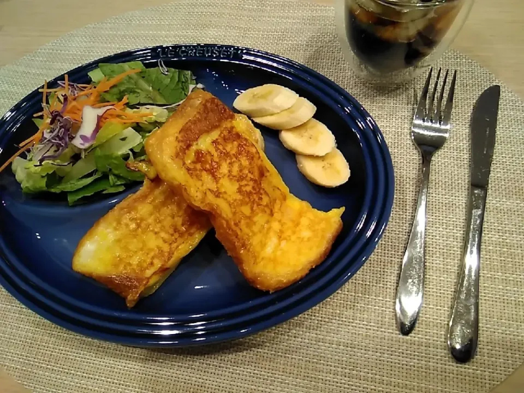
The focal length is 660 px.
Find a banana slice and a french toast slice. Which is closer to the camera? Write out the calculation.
Banana slice: at (265, 100), depth ≈ 45.1 cm
French toast slice: at (240, 193), depth ≈ 38.9 cm
Compare the depths: 38.9 < 45.1
Closer to the camera: french toast slice
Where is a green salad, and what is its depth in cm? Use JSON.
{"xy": [98, 129], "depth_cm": 44.6}
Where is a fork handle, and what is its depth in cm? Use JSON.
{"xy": [413, 262], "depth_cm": 40.1}
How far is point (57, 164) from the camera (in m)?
0.44
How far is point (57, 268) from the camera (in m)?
0.41
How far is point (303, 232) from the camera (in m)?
0.39
